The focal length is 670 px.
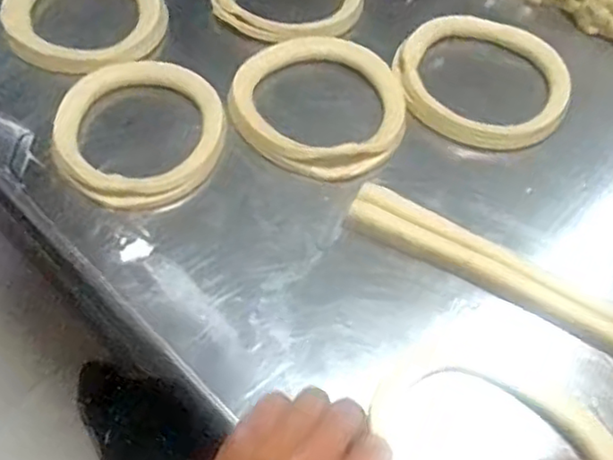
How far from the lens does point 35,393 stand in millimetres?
1244

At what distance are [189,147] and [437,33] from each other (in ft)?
0.788

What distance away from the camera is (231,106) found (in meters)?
0.542

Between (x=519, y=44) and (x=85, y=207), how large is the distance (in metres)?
0.384

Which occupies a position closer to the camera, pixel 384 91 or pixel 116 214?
pixel 116 214

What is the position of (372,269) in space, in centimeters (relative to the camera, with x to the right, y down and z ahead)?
(4.8, 2.9, 47.9)

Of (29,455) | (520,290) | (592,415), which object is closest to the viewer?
(592,415)

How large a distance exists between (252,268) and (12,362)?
102.2cm

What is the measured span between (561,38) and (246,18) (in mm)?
301

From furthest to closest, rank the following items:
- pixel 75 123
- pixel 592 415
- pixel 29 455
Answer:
pixel 29 455, pixel 75 123, pixel 592 415

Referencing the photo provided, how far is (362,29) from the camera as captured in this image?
3.598 ft

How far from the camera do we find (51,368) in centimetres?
126.1

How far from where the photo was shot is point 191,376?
43.1 cm

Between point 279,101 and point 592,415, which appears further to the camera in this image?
point 279,101

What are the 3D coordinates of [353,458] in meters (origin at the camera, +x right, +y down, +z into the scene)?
(0.025, 0.119, 0.343)

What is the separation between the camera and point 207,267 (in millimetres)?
476

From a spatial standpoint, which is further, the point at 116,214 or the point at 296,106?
the point at 296,106

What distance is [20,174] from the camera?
516 millimetres

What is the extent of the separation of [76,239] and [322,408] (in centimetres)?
24.1

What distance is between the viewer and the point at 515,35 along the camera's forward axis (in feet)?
1.884

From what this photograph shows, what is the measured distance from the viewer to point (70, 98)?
53.0 centimetres

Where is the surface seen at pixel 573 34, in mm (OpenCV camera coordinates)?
(253, -186, 634)

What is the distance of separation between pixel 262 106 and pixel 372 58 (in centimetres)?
10.7
